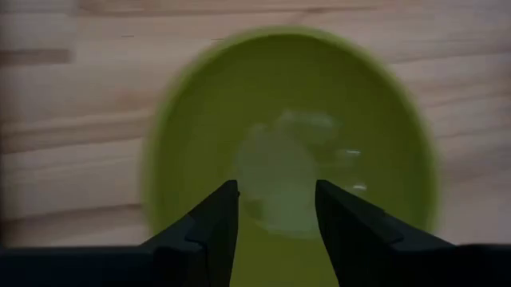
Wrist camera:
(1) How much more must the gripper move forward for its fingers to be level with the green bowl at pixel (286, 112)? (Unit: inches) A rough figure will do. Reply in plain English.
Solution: Moving straight along its axis, the tool tip reaches the level of the green bowl at pixel (286, 112) after 5 in.
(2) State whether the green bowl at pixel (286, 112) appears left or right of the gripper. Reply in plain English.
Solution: The lateral correction needed for the green bowl at pixel (286, 112) is to the right.
